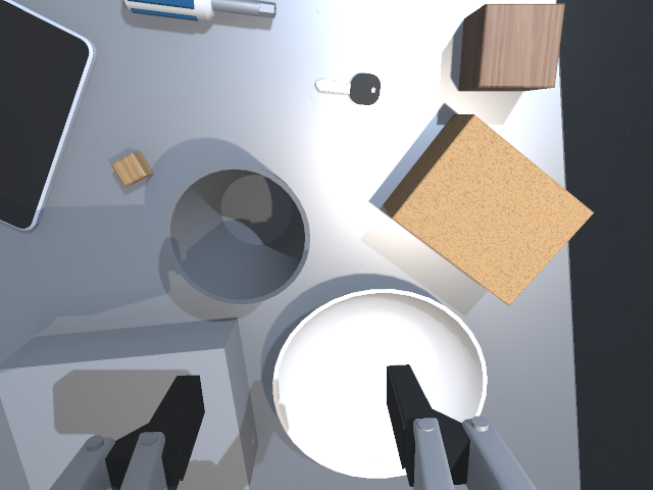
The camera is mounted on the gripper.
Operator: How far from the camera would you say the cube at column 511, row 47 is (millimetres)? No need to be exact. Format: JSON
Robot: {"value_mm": 282}
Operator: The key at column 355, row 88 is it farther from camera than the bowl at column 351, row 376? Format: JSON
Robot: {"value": false}
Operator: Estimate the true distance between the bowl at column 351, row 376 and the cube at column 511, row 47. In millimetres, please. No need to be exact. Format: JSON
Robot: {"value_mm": 268}
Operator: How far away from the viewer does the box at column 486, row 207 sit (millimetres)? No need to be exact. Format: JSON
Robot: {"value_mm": 304}
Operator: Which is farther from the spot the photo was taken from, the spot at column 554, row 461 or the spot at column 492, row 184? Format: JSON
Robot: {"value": "spot at column 554, row 461"}
